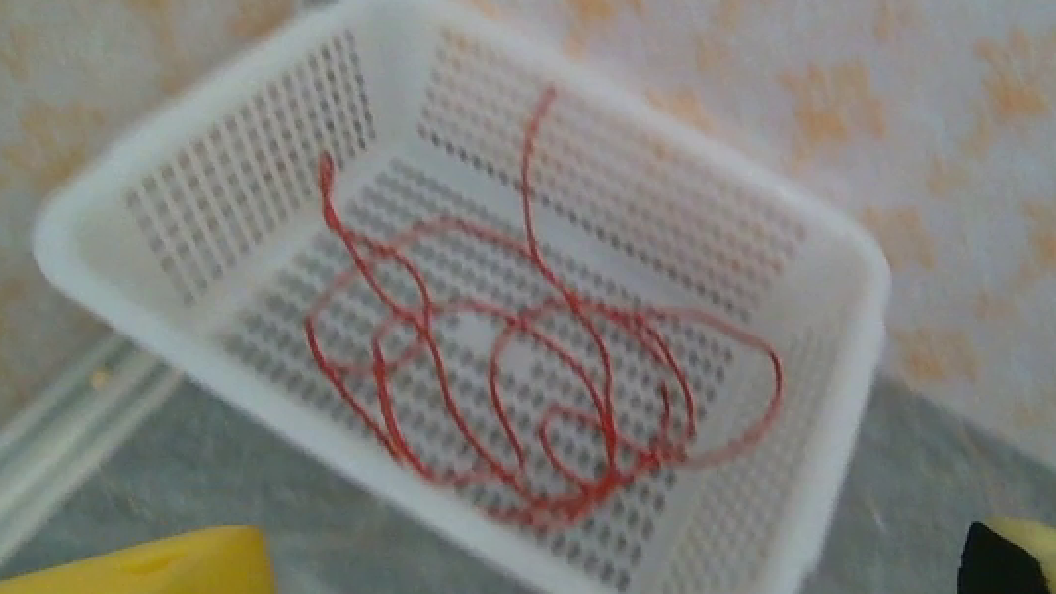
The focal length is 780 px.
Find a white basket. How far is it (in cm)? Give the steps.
Location: (190, 237)
Edges: (167, 104), (839, 488)
Size in the image = √((839 − 167)² + (488 − 104)²) = 774 px
Physical size ≈ 35.6 cm
Depth = focal length × physical size / size in the image = 780 × 35.6 / 774 = 35.9 cm
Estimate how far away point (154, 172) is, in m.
0.351
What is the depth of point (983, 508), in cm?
47.8
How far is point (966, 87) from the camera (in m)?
0.371
